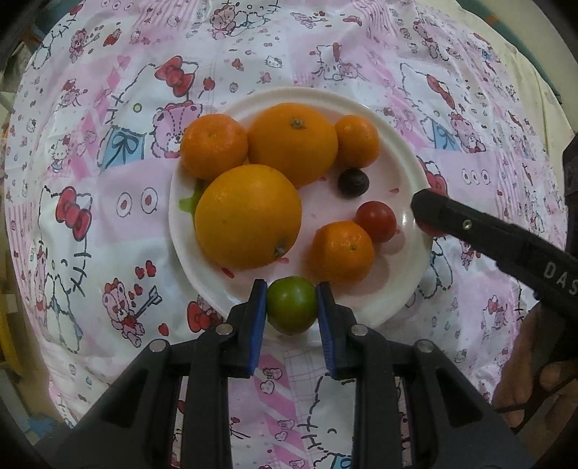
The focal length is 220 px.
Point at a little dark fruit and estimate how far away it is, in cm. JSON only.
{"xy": [353, 182], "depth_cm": 16.7}
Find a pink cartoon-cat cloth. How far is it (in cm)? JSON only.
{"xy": [108, 202], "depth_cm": 12.7}
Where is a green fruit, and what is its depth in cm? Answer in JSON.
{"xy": [292, 305], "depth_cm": 10.6}
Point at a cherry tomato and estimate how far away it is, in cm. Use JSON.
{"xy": [376, 221], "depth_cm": 14.9}
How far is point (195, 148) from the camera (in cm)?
11.8
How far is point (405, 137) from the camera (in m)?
0.185
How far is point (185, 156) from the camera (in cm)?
12.2
